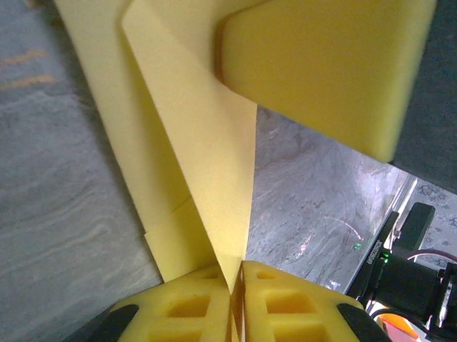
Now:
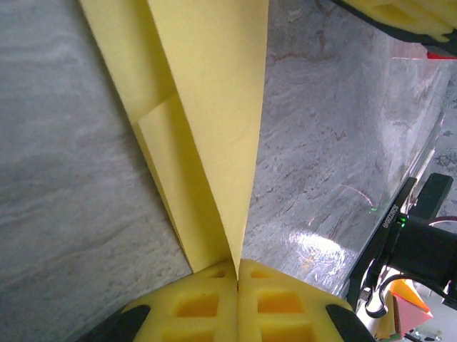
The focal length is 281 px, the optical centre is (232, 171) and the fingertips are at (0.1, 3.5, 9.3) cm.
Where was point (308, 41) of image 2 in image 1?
[287, 145]
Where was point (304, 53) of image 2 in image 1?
[283, 155]
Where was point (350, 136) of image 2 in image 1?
[329, 200]
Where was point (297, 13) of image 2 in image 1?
[276, 130]
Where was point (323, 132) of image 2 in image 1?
[303, 207]
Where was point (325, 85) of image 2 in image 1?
[303, 171]
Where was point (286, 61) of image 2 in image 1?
[268, 168]
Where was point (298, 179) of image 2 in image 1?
[281, 251]
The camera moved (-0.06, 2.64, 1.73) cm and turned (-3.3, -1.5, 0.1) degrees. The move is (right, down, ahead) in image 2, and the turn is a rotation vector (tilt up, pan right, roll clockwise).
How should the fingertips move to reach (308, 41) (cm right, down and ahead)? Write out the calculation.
Match in image 1: (287, 145)
Lens distortion: small
With the camera's turn undone = (287, 145) rotated by (3.3, 1.5, -0.1) degrees = (295, 128)
Parallax in y = 128 - 41 = 87 px
Pixels from centre = 128 - 171 = -43 px
Depth = (focal length * move down - pixels from centre * move ahead) / parallax = (281 * 2.64 - (-43) * 1.73) / 87 = (741.84 - (-74.39)) / 87 = 816.23 / 87 = 9.4 cm
Right of the camera = (x - centre x) * depth / focal length = (308 - 232) * 9.4 / 281 = 2.5 cm
Down from the camera = (y - centre y) * depth / focal length = (41 - 171) * 9.4 / 281 = -4.3 cm
Offset = (right, down, depth) - fingertips = (2.5, -4.3, 9.4) - (0.1, 3.5, 9.3) = (2.4, -7.8, 0.1) cm
Between the fingers? no
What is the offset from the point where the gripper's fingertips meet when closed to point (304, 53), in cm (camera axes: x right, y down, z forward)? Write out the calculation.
Match in image 1: (283, 155)
Lens distortion: small
With the camera's turn undone = (283, 155) rotated by (3.3, 1.5, -0.1) degrees = (291, 138)
Parallax in y = 138 - 53 = 85 px
Pixels from centre = 138 - 171 = -33 px
Depth = (focal length * move down - pixels from centre * move ahead) / parallax = (281 * 2.64 - (-33) * 1.73) / 85 = (741.84 - (-57.09)) / 85 = 798.93 / 85 = 9.4 cm
Right of the camera = (x - centre x) * depth / focal length = (304 - 232) * 9.4 / 281 = 2.4 cm
Down from the camera = (y - centre y) * depth / focal length = (53 - 171) * 9.4 / 281 = -3.9 cm
Offset = (right, down, depth) - fingertips = (2.4, -3.9, 9.4) - (0.1, 3.5, 9.3) = (2.3, -7.4, 0.1) cm
Between the fingers? no
